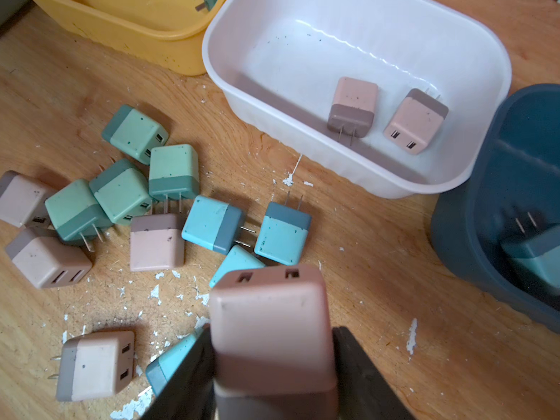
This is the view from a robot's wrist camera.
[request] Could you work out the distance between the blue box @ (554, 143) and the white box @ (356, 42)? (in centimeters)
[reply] approx. 21.2 centimeters
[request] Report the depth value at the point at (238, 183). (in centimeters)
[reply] approx. 24.8 centimeters
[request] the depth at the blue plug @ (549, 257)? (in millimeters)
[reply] approx. 202 millimeters
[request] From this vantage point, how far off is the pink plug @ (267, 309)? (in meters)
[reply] approx. 0.077 meters
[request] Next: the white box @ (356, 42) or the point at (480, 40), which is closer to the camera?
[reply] the point at (480, 40)
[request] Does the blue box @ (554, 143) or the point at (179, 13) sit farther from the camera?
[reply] the point at (179, 13)
